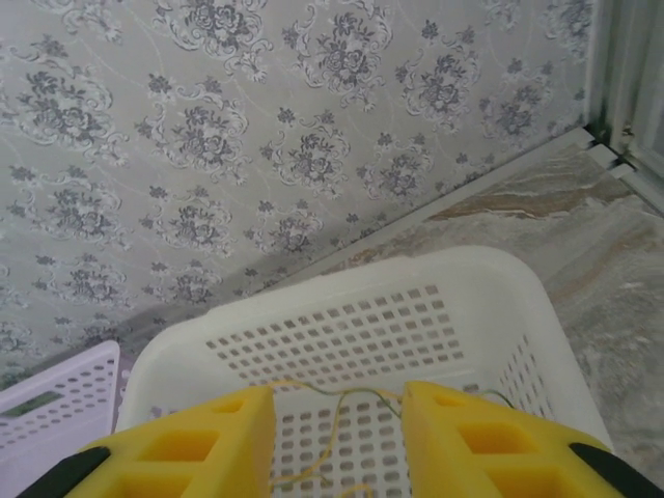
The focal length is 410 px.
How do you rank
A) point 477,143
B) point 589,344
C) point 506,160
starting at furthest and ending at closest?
point 506,160 > point 477,143 > point 589,344

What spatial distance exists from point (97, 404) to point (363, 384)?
27.0 cm

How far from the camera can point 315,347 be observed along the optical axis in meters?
0.280

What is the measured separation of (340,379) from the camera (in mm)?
304

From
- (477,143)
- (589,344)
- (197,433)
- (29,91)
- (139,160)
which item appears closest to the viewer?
(197,433)

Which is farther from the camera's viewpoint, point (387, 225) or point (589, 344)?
point (387, 225)

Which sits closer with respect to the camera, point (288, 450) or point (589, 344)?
point (589, 344)

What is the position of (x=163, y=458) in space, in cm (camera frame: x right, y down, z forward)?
(-2.9, 3.6, 6.9)

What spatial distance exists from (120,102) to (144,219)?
0.101 m

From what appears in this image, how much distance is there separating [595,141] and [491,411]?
38.1cm

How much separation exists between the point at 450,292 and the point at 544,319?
0.183 feet

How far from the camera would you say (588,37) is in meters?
0.316

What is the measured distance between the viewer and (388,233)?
398 millimetres

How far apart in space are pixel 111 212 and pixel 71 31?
0.133 meters

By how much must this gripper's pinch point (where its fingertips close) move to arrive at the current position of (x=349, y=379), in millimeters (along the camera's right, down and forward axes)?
(11, 63, 213)

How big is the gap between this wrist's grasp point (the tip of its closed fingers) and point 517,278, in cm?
14.4

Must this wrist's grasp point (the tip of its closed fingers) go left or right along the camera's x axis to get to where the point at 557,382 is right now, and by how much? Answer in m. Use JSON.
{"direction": "right", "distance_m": 0.095}

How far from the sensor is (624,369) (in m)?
0.252

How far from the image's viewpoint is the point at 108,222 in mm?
321

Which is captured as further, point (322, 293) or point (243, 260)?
point (243, 260)

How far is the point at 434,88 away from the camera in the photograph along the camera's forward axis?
31.3 centimetres

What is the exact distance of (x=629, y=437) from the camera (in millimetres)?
234

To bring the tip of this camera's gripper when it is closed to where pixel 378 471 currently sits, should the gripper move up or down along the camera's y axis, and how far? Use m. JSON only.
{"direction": "down", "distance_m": 0.115}

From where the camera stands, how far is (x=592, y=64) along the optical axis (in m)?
0.333

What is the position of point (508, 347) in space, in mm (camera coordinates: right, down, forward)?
(102, 57, 235)

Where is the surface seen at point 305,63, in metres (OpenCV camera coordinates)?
(-0.019, -0.125, 0.272)

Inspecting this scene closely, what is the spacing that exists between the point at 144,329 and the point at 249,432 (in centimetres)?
40.8
